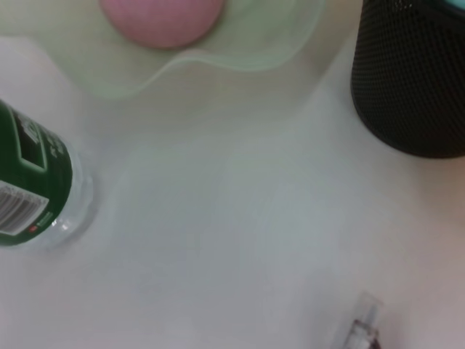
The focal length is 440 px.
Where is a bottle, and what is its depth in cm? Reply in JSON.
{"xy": [46, 182], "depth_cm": 18.5}
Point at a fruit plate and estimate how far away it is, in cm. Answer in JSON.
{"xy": [259, 34], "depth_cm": 24.1}
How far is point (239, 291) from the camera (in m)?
0.20
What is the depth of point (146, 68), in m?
0.25
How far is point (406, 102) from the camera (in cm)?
16.7
